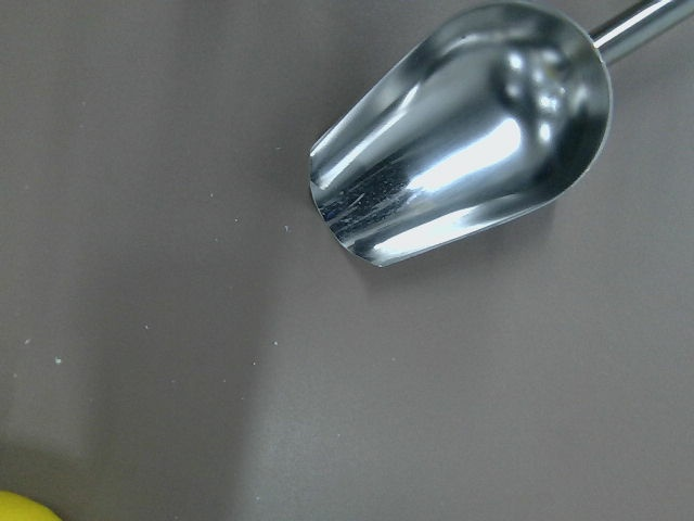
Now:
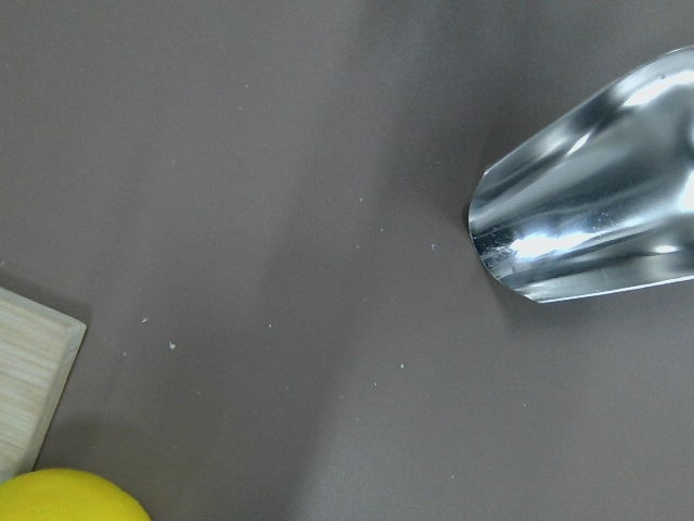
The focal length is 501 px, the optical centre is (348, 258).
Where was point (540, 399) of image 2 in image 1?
[408, 353]
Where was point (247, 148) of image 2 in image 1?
[94, 161]
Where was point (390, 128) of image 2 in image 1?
[228, 121]
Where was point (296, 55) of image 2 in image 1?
[125, 65]
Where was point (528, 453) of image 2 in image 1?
[405, 403]
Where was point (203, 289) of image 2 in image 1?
[77, 303]
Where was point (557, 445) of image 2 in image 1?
[430, 391]
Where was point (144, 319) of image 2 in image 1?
[27, 340]
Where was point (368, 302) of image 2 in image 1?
[235, 289]
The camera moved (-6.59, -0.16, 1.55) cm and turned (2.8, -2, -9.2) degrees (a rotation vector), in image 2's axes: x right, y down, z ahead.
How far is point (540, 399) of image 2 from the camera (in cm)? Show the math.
Same point in image 1: (408, 353)
Lens distortion: small
With the camera's turn undone = (408, 353) rotated by (-2.8, 2, 9.2) degrees = (408, 389)
Disparity in x = 408 − 540 = -132 px
Pixels from centre = 408 − 348 = 60 px
Depth = (focal length × move right − pixels from centre × move ahead) ÷ disparity = (501 × (-6.59) − 60 × 1.55) ÷ (-132) = (-3301.59 − 93) ÷ (-132) = -3394.59 ÷ (-132) = 25.7 cm
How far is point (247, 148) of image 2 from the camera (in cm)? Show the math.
Same point in image 1: (94, 161)
Lens distortion: small
With the camera's turn undone = (94, 161) rotated by (-2.8, 2, 9.2) degrees = (134, 151)
Disparity in x = 134 − 247 = -113 px
Pixels from centre = 134 − 348 = -214 px
Depth = (focal length × move right − pixels from centre × move ahead) ÷ disparity = (501 × (-6.59) − (-214) × 1.55) ÷ (-113) = (-3301.59 − (-331.7)) ÷ (-113) = -2969.89 ÷ (-113) = 26.3 cm
